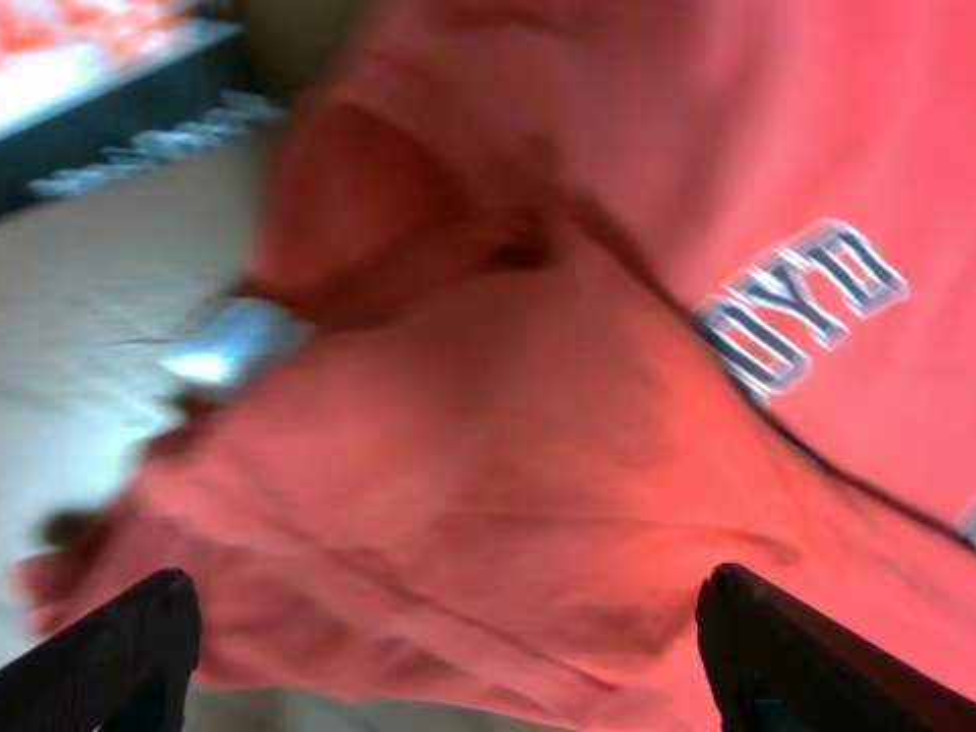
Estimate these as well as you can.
Straight-line range from the fingertips to the red cloth at <452, 511>: 4.4 in.
